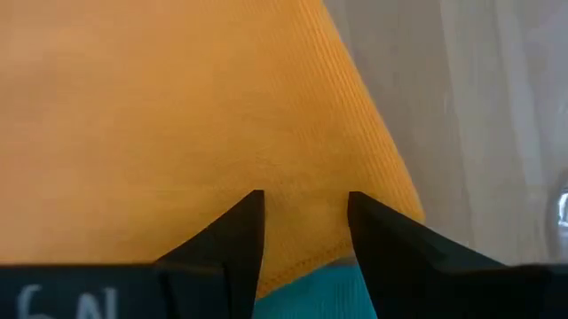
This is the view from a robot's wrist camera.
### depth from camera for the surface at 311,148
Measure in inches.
4.6 inches

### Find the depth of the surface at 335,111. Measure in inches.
4.7 inches

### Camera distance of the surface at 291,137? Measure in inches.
4.6 inches

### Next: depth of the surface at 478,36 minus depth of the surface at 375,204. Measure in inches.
1.8 inches

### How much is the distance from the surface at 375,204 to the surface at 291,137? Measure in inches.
1.7 inches

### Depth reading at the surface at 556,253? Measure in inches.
5.5 inches

